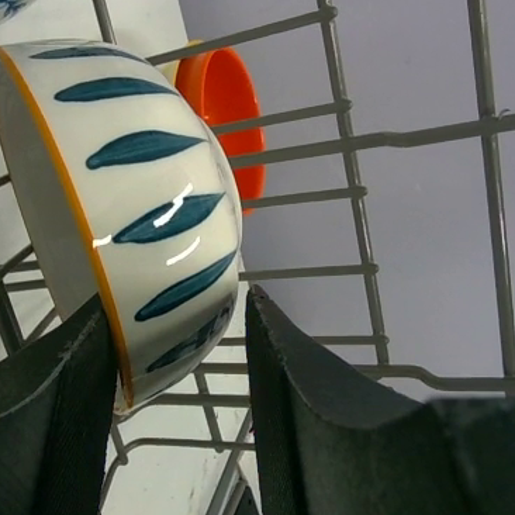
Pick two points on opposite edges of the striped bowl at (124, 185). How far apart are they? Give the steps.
True span: about 9.4 cm
Edge pixels: (76, 41), (187, 374)
Span in pixels = sqrt((187 - 76)^2 + (374 - 41)^2) = 351 px
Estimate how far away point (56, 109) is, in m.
0.13
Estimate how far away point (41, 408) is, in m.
0.08
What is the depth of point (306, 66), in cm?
50.2
